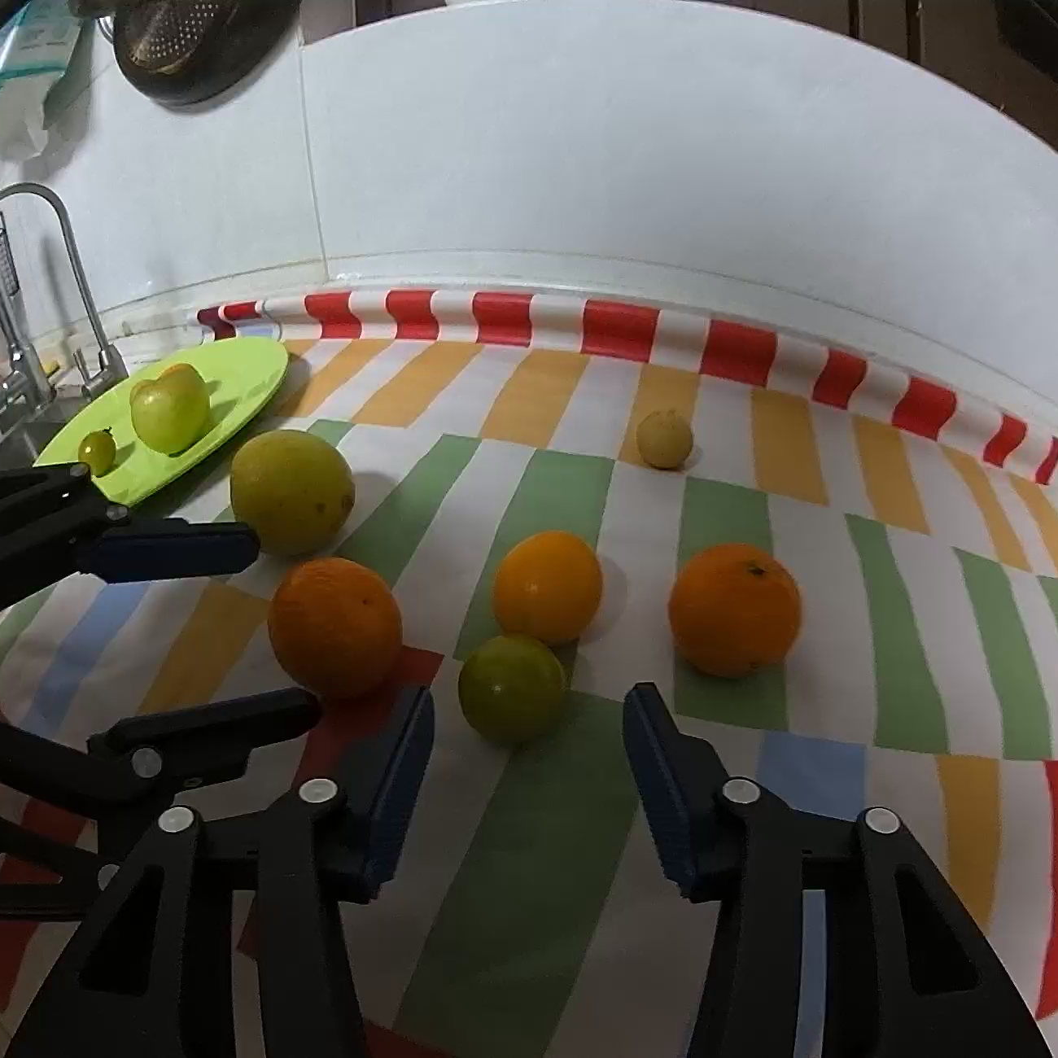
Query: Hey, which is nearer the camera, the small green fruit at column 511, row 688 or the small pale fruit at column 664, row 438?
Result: The small green fruit
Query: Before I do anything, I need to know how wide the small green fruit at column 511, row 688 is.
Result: About 0.029 m
